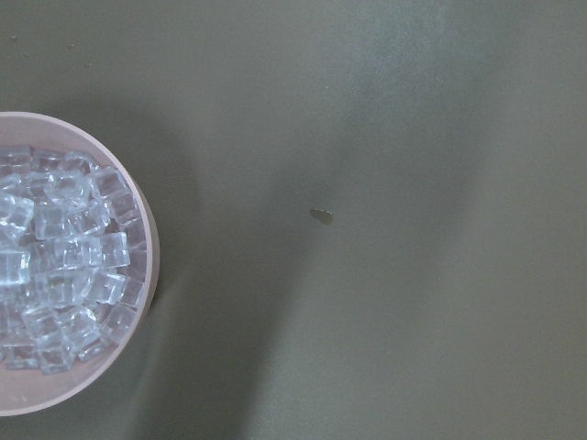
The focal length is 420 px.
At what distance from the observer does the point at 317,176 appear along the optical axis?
1.237 feet

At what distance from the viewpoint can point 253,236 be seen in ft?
1.23

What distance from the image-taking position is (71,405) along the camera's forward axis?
0.37 meters

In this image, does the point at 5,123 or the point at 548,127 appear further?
the point at 548,127

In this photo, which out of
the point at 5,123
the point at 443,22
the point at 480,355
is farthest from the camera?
the point at 443,22

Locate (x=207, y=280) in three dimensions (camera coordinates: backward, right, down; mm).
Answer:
(-372, -76, 54)

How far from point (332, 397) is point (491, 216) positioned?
0.682 feet

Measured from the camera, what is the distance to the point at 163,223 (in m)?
0.38

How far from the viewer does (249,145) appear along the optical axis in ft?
1.25

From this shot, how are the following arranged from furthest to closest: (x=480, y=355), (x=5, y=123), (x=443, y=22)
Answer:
(x=443, y=22) → (x=480, y=355) → (x=5, y=123)

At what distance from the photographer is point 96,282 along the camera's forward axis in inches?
12.31

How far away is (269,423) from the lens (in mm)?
361

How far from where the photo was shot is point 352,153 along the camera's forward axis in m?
0.38

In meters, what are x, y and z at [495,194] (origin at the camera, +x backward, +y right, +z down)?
(-0.372, 0.176, -0.021)

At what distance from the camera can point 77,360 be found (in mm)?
321

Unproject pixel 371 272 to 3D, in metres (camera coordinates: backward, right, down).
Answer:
(-0.369, 0.066, 0.047)

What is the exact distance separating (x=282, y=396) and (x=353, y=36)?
326 millimetres

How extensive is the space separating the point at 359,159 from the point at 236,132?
114 mm

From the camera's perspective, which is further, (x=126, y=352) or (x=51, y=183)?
(x=126, y=352)

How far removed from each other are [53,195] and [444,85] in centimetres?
33.7

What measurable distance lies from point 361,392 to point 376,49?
30.4 cm

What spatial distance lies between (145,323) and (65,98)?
8.56 inches

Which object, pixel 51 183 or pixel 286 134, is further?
pixel 286 134
